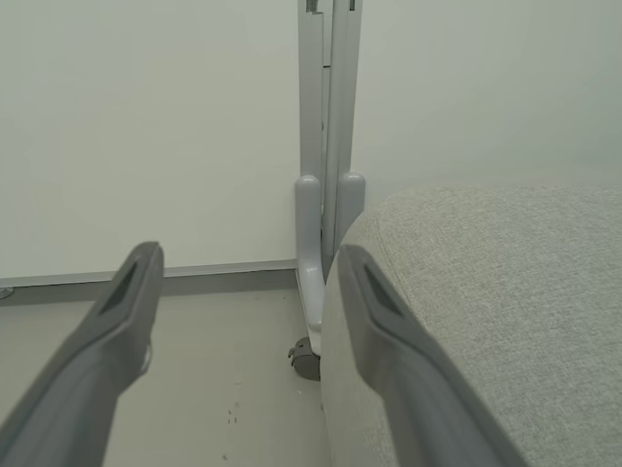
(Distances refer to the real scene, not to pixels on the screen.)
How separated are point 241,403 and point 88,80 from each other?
0.50 m

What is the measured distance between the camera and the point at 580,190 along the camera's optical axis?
38.5 cm

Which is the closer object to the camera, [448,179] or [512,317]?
[512,317]

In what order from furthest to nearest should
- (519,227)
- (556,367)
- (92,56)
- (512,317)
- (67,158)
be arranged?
(67,158) → (92,56) → (519,227) → (512,317) → (556,367)

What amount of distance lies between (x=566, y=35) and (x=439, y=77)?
168 millimetres

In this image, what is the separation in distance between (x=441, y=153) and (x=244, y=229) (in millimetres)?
323

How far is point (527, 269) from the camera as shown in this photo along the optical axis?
30.7 centimetres

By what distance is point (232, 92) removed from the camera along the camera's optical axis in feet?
1.98

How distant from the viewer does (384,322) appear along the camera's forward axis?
0.292ft

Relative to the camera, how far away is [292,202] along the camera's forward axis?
71.2 centimetres

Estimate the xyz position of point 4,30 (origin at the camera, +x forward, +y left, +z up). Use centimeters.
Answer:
(50.7, 39.9, 26.9)

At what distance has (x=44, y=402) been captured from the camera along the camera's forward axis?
0.205 feet

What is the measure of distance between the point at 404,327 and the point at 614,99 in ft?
2.49

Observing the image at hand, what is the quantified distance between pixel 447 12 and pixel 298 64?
19.9 cm

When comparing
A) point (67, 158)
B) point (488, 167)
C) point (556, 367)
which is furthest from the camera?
point (488, 167)

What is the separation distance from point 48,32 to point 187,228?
1.142 ft

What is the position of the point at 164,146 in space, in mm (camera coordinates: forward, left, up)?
(628, 217, 129)

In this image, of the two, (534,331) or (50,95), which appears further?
(50,95)

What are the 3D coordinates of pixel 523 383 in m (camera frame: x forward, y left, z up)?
(0.244, -0.106, -0.076)

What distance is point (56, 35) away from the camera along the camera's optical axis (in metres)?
0.52

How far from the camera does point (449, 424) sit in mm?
71

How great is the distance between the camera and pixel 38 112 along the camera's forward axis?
569mm
